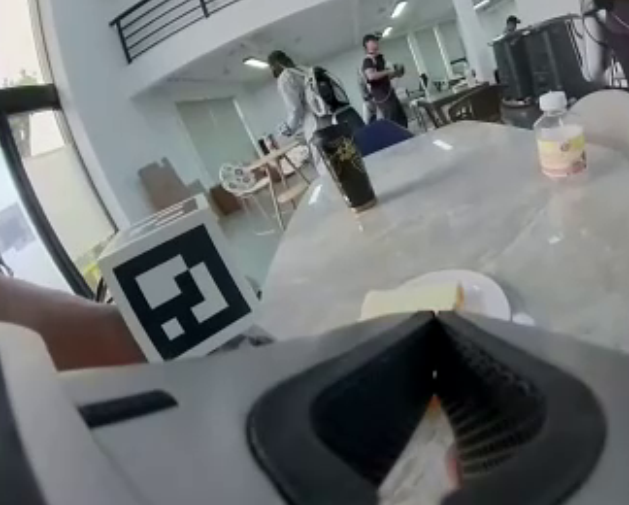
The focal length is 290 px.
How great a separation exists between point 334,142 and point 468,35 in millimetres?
3891

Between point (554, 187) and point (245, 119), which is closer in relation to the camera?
point (554, 187)

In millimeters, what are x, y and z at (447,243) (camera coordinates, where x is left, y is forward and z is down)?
(-183, 388, -7)

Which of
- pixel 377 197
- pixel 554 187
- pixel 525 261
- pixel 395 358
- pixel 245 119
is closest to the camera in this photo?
pixel 395 358

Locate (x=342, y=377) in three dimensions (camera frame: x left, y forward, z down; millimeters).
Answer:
(-6, 77, 32)

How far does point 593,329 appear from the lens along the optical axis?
178 millimetres

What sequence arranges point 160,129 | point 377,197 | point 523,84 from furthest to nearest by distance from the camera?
point 160,129 → point 523,84 → point 377,197

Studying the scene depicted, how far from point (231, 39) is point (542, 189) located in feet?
14.151

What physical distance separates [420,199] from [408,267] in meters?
0.208

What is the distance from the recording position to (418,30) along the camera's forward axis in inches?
155.93

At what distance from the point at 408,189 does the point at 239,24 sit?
405.8 cm

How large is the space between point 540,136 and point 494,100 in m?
1.982

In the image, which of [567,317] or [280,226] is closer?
[567,317]

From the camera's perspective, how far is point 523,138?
1.736ft

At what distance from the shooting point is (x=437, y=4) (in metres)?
3.224

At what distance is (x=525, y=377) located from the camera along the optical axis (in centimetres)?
5.8

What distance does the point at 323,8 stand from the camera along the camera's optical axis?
3.144 metres

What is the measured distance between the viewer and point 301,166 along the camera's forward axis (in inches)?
125.22

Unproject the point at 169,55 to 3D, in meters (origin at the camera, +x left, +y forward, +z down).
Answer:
(2.225, 3.650, -2.503)

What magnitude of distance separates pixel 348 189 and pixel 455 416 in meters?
0.547

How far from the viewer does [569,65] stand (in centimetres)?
168.5

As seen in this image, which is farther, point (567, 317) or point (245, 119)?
point (245, 119)

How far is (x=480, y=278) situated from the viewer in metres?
0.292
